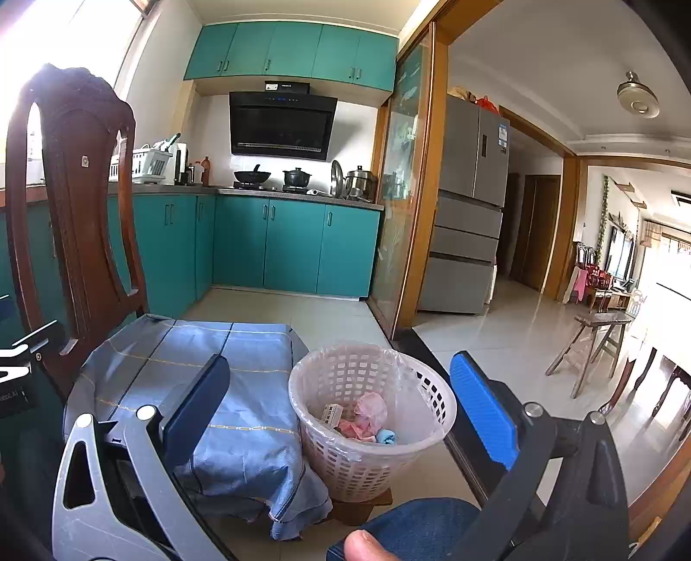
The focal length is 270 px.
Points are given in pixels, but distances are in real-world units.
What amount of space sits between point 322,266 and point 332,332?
0.632 m

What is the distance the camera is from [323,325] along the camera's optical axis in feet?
5.670

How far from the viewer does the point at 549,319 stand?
235.8cm

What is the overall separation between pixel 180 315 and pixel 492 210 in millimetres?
2474

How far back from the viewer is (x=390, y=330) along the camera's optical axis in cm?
164.5

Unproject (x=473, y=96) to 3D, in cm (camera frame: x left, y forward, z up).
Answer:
(-120.3, 177.7, 167.8)

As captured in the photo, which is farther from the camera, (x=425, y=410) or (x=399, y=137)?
(x=399, y=137)

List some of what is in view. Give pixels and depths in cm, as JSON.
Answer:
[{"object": "pink crumpled bag", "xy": [372, 408], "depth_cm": 51.0}, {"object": "white lattice basket", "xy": [367, 464], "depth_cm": 30.1}, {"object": "small white carton", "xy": [332, 412], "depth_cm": 49.1}]

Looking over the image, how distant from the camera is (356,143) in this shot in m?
2.344

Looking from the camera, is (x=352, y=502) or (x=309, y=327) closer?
(x=352, y=502)

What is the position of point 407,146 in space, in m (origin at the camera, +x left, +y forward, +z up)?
(-0.437, 1.578, 0.893)

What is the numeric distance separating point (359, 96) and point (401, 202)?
1.254 m

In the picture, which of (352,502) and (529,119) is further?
(529,119)

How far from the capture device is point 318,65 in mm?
1660

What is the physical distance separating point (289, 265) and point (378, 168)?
1.229 metres

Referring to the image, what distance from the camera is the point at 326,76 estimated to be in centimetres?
170.5

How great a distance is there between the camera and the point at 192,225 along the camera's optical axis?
1.455m

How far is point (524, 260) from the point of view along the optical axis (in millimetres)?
4064
